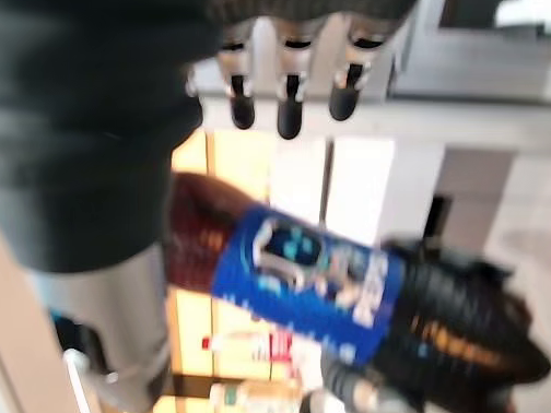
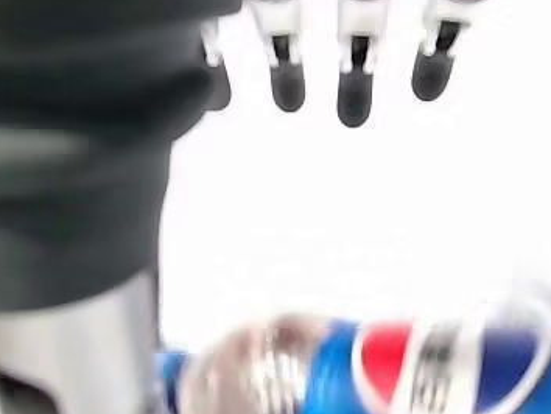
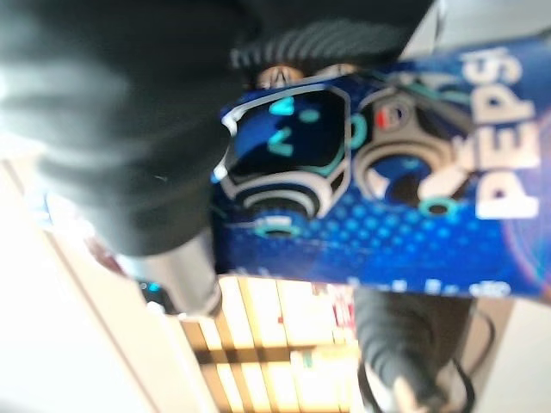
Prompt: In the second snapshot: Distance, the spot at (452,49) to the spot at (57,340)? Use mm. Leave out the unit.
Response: 141

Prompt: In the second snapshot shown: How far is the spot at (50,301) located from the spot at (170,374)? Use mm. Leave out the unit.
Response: 97

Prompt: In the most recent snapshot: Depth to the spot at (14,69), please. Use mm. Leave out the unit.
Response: 41

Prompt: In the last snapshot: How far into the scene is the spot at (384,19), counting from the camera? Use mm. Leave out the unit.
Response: 83

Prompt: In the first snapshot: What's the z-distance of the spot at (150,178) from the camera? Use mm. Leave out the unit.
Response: 63

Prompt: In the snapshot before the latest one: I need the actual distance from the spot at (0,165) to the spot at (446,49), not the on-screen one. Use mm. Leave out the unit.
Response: 141

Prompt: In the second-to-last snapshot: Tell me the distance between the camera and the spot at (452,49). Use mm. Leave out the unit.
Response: 157

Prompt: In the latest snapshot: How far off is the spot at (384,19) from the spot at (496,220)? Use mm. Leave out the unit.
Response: 66

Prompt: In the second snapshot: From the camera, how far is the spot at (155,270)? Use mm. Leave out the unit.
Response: 74

